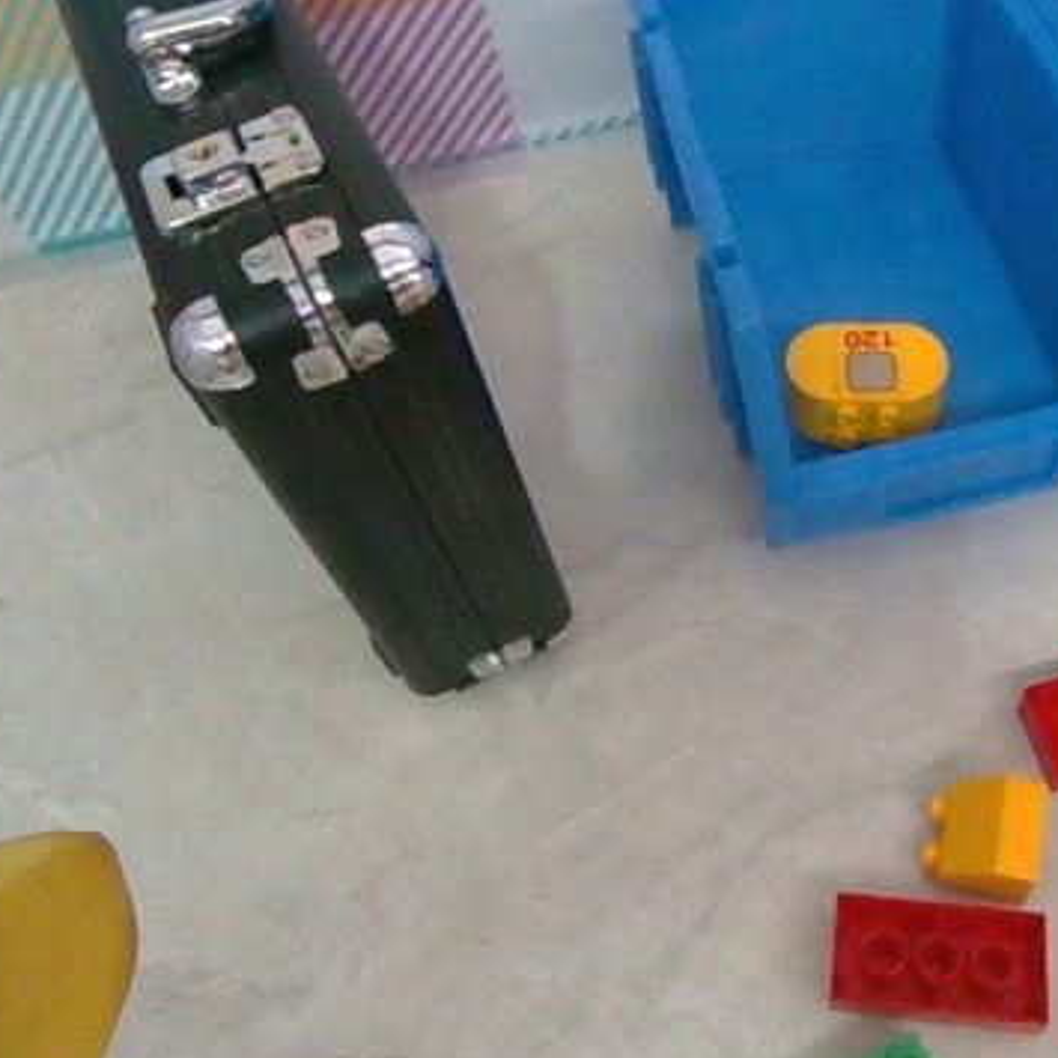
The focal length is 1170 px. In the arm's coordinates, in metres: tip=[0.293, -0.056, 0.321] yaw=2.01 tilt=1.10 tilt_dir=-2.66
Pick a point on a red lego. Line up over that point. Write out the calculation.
Red lego: pixel (946, 964)
Where the gripper would land: below the picture
Offset right in the picture ≈ 0.051 m
Offset up in the picture ≈ 0.062 m
Picture right, in the arm's axes = (cos(yaw), sin(yaw)) = (cos(2.01), sin(2.01)) = (-0.425, 0.905)
Picture up, in the arm's axes = (-sin(yaw), cos(yaw)) = (-0.905, -0.425)
Move = offset right × picture right + offset up × picture up = 0.051 × (-0.425, 0.905) + 0.062 × (-0.905, -0.425) = (-0.078, 0.020) m
New position = tip + move = (0.293, -0.056) + (-0.078, 0.020) = (0.215, -0.036) m
Length of the move = √((-0.078)² + 0.020²) = 0.081 m
Already lined up (within 0.02 m)? 0.081 ≥ 0.02, so no
